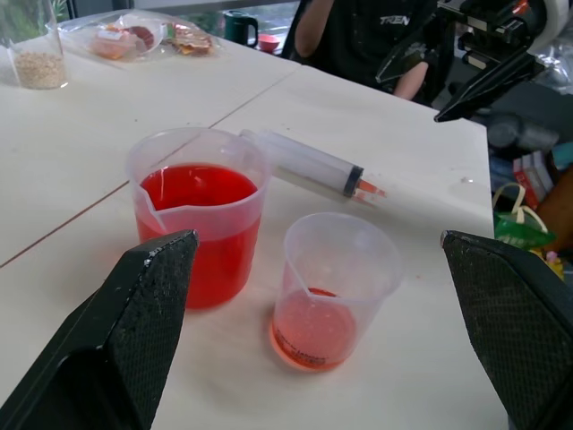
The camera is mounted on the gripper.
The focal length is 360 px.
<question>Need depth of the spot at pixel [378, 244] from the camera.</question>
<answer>Maybe 24.2 cm.</answer>
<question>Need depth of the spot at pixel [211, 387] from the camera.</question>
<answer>Maybe 22.8 cm.</answer>
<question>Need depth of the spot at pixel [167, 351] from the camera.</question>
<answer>Maybe 7.7 cm.</answer>
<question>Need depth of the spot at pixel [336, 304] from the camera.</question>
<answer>Maybe 19.8 cm.</answer>
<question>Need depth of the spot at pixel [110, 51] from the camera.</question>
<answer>Maybe 55.5 cm.</answer>
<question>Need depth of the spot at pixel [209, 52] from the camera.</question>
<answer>Maybe 67.5 cm.</answer>
